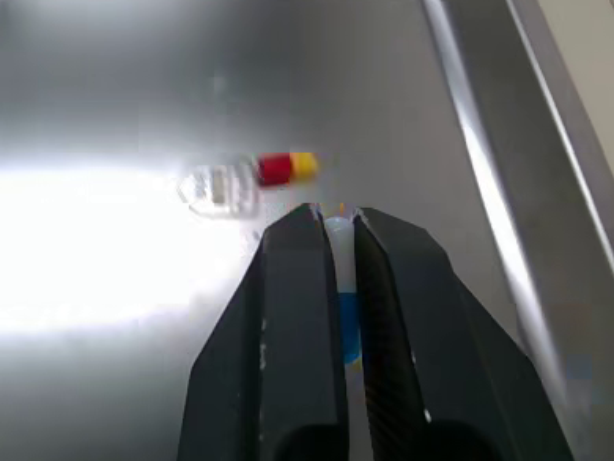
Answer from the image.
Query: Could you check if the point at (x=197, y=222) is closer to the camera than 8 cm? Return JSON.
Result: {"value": false}
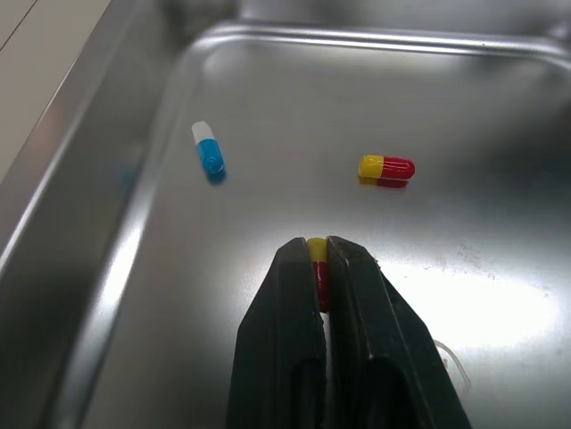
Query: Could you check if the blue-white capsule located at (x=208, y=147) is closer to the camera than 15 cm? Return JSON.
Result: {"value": true}
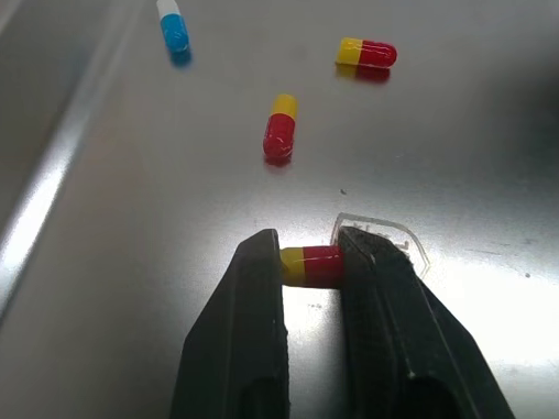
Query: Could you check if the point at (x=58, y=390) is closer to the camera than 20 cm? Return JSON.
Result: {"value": true}
